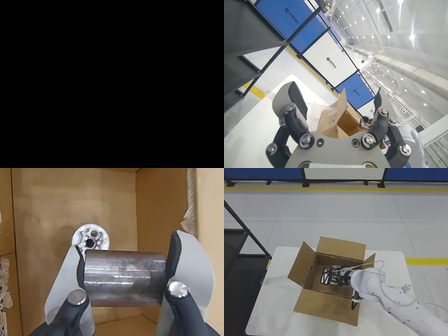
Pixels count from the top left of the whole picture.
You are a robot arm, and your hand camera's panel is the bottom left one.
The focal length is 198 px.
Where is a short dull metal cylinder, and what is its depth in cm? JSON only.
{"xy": [122, 278], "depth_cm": 10.9}
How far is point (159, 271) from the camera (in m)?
0.113
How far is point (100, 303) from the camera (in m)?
0.110
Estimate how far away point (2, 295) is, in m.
0.180
